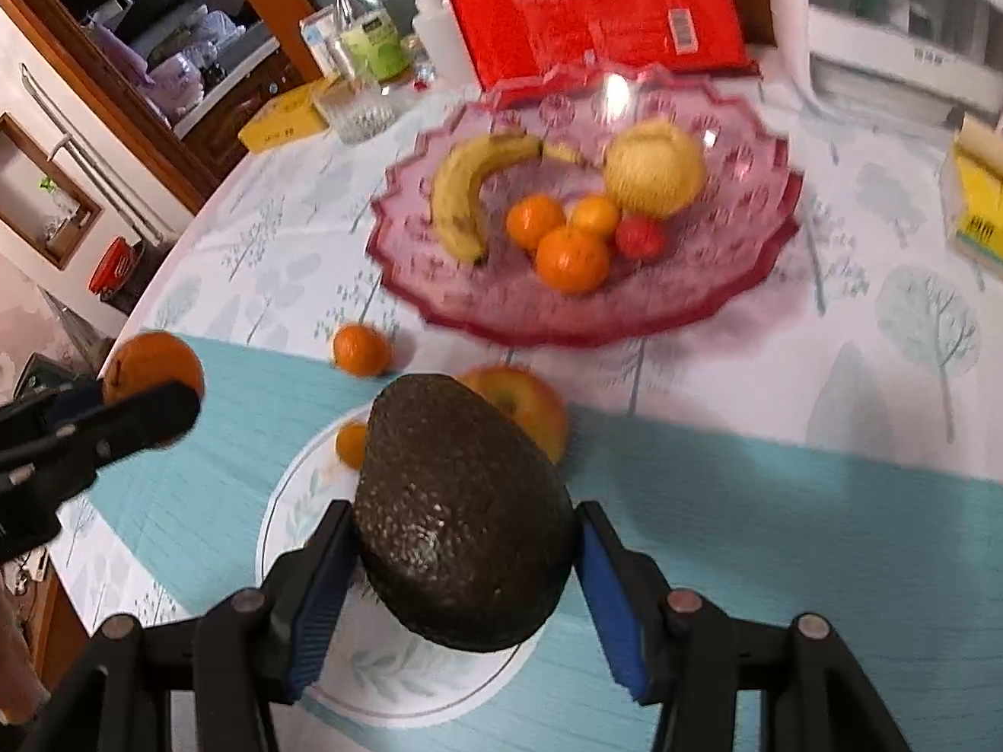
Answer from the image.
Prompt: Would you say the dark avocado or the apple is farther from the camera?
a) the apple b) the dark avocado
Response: a

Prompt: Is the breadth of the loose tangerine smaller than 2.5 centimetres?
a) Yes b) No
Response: b

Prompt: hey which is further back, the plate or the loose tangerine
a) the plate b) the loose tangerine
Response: b

